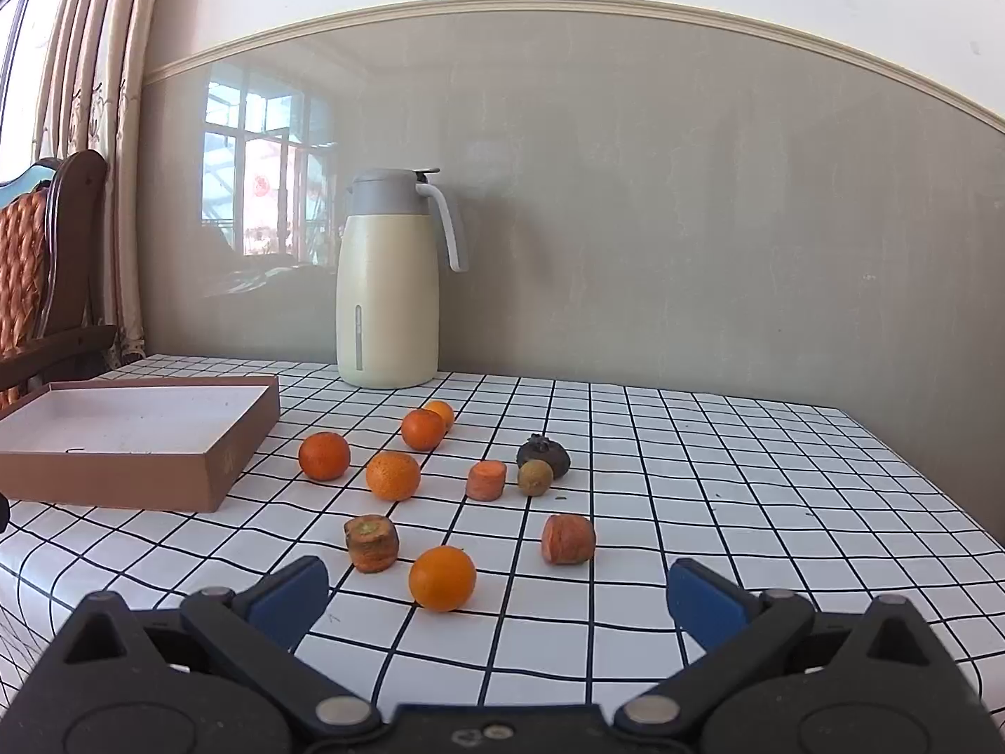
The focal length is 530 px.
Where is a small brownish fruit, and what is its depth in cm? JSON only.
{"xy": [568, 542], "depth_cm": 30.4}
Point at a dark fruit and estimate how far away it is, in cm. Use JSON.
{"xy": [537, 447], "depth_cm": 42.7}
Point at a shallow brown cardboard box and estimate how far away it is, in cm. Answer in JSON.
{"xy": [179, 482], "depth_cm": 33.2}
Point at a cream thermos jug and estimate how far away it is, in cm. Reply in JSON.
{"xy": [389, 254], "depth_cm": 58.9}
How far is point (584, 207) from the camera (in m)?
0.66
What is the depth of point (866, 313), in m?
0.63
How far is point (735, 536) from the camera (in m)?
0.35
